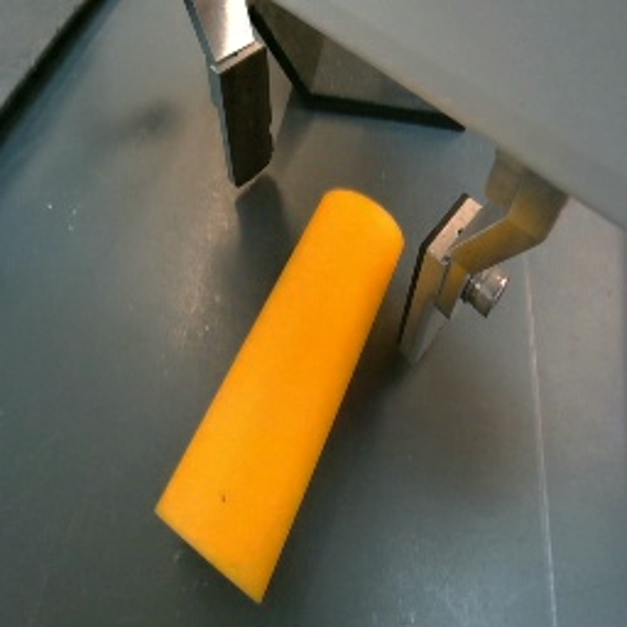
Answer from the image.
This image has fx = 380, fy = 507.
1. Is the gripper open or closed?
The gripper is open, with its two fingers apart.
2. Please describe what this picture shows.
The picture shows a smooth orange-yellow object with a rounded top end, lying on a dark grey surface near the two metal fingers of a gripper.
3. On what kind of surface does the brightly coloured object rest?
It rests on a smooth, dark grey surface.
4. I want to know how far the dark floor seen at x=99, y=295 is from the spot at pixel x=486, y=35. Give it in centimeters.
14.8 centimeters
